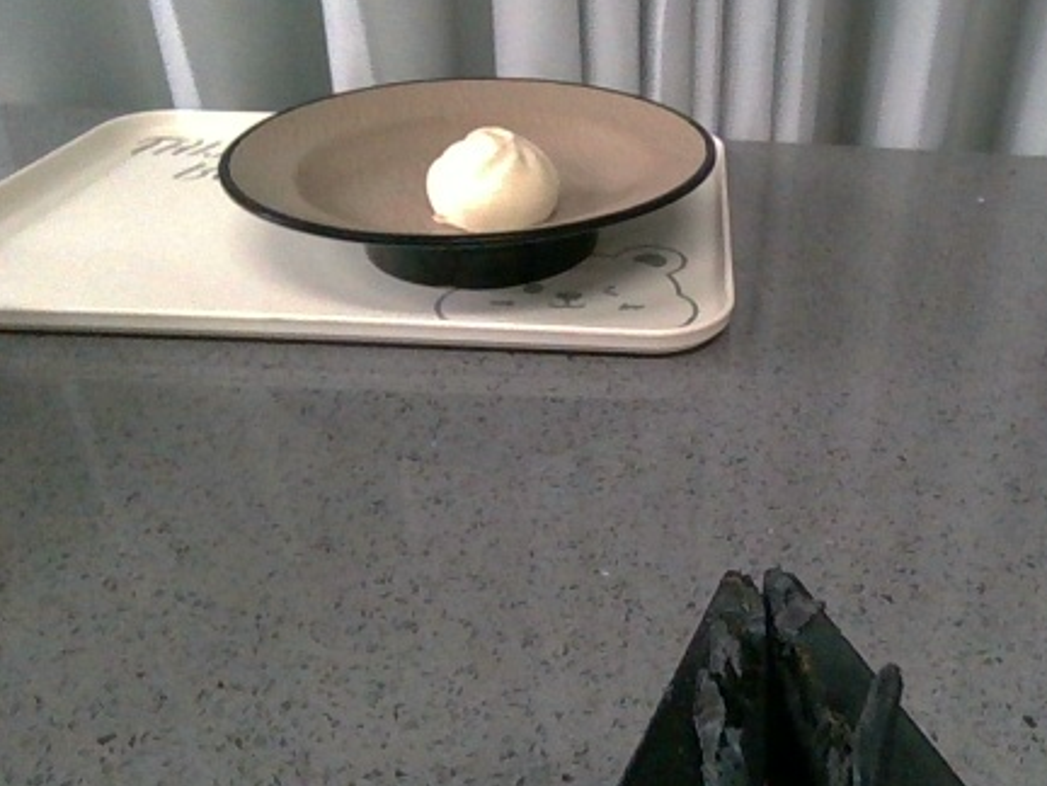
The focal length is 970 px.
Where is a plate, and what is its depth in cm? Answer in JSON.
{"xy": [330, 168], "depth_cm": 47.4}
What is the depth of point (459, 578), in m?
0.279
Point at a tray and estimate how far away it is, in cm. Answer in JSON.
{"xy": [110, 236], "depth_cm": 47.9}
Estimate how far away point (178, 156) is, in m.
0.584
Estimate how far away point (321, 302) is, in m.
0.424
